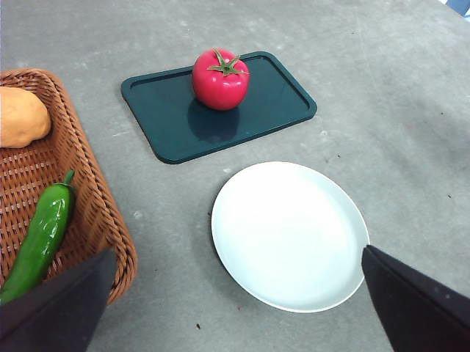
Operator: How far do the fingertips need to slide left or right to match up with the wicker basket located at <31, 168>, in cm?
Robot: left by 23.2
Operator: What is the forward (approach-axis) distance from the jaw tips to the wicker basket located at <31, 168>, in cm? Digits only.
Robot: 24.6
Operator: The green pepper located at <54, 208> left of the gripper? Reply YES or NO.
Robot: YES
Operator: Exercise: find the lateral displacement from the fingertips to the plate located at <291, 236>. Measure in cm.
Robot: right by 5.8
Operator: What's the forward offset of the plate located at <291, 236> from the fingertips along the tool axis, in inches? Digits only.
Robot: 9.3
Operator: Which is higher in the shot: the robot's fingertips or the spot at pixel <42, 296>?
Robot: the robot's fingertips
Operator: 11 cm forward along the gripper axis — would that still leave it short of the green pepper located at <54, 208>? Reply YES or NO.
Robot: YES
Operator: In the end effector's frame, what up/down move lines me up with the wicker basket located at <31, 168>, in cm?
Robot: down by 5.1
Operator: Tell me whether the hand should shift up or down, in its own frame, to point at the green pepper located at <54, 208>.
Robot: down
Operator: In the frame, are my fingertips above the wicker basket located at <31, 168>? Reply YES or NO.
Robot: NO
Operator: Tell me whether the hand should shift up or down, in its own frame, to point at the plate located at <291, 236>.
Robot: down
